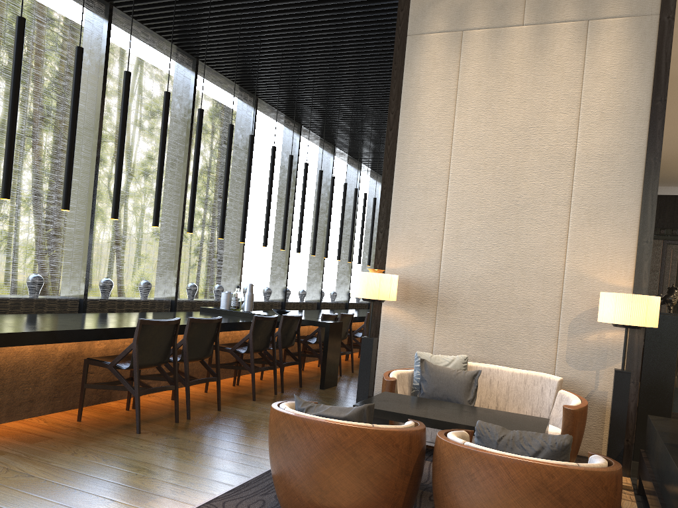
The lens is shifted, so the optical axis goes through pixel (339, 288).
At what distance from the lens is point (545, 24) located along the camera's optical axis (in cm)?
458

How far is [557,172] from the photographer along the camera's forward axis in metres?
4.52

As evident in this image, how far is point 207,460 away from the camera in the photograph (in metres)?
3.76

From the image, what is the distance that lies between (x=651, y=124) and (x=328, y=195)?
26.0 feet

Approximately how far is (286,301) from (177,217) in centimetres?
339

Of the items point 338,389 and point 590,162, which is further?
point 338,389

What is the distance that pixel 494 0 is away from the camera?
187 inches

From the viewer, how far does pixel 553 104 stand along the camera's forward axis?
454cm

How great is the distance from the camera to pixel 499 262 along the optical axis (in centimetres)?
467

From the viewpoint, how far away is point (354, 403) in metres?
6.01

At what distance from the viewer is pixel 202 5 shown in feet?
19.9

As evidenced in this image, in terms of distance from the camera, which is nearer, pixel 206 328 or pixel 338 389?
pixel 206 328

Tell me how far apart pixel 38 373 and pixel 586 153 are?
14.6 feet

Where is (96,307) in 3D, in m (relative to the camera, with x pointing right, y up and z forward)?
(-2.69, -0.21, 6.50)

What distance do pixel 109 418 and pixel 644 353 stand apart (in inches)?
168

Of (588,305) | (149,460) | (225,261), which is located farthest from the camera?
(225,261)

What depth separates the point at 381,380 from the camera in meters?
5.03

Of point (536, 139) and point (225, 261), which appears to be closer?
point (536, 139)

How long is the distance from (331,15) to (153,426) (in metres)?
4.40

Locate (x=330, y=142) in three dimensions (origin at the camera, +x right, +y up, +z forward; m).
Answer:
(-0.16, 2.86, 11.47)

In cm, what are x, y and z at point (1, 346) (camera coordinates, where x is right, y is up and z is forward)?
(-214, -37, 372)

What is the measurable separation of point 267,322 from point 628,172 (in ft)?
11.3

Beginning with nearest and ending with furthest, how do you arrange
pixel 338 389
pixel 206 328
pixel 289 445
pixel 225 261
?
pixel 289 445
pixel 206 328
pixel 338 389
pixel 225 261
